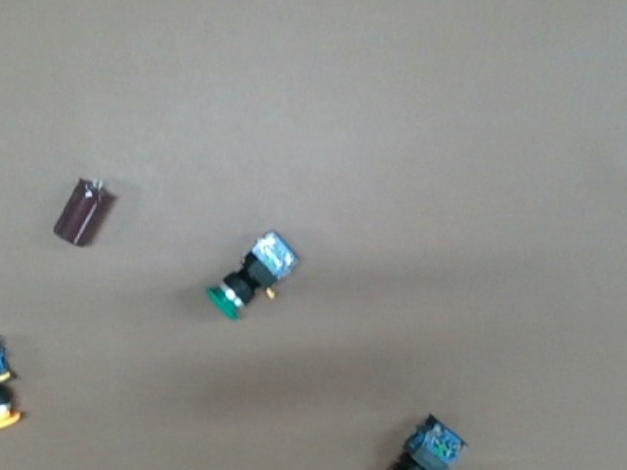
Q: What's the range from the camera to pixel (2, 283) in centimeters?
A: Pixel (2, 283) sits about 51.0 cm away.
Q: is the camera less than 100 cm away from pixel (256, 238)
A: Yes.
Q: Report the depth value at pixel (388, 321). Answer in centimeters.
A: About 54.5 cm.
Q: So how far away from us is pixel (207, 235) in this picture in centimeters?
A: That's 52.6 cm.
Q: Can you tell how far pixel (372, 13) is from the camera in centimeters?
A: Pixel (372, 13) sits about 53.1 cm away.
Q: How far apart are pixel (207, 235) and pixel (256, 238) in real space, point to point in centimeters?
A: Roughly 4.2 cm in a straight line.
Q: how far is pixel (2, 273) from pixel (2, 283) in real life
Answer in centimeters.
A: They're about 0.8 cm apart.
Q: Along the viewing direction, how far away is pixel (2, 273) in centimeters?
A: Maybe 51.0 cm.
